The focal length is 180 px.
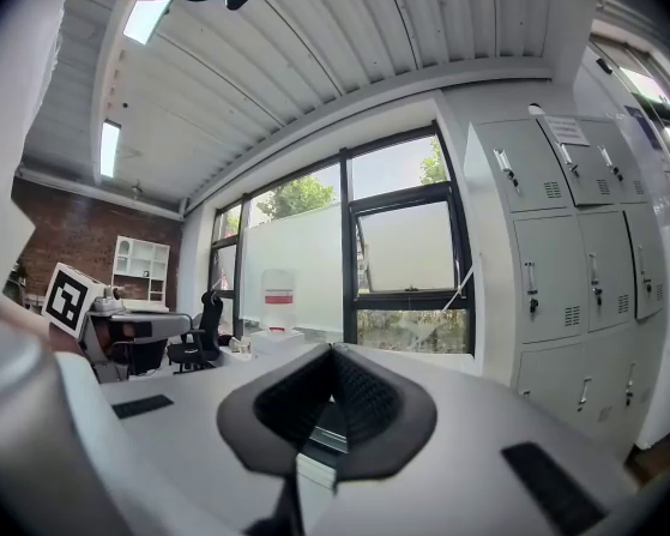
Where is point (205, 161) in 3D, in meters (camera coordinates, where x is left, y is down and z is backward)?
(1.912, -1.551, -2.069)

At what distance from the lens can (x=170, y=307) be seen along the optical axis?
9.494 ft

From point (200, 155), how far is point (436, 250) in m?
3.135

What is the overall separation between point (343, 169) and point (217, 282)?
270.6 cm

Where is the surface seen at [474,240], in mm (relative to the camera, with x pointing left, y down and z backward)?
(-872, -162, -972)

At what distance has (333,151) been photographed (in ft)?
5.763

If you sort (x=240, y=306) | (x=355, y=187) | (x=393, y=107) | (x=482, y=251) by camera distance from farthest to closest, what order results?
(x=240, y=306) → (x=355, y=187) → (x=393, y=107) → (x=482, y=251)

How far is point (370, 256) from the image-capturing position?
5.419 feet

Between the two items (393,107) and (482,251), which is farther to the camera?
(393,107)

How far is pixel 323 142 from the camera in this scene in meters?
1.597

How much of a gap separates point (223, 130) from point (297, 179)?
3.634 feet

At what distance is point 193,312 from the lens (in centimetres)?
254.7

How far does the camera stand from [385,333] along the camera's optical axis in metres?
1.472

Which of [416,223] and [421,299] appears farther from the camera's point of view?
[416,223]

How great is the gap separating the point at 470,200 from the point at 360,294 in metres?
1.055

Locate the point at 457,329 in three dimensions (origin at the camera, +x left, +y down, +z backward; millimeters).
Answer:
(-929, 476, -1212)

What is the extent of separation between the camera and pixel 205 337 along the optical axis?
1.787 m

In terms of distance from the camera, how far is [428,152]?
53.79 inches

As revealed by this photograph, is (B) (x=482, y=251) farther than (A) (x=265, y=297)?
No

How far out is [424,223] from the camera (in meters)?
1.407

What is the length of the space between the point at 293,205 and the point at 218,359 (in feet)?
7.239

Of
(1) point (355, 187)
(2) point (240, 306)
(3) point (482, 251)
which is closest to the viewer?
(3) point (482, 251)

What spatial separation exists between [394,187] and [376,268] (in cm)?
75.1
